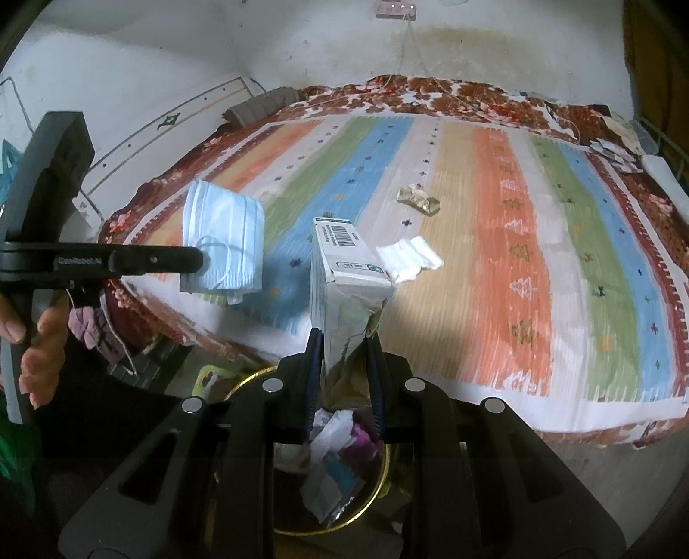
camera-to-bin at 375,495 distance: 8.4 in.
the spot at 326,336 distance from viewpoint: 3.7 in.
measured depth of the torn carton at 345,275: 3.4 in.
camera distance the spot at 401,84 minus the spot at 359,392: 33.4 in.
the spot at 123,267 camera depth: 4.3 in.
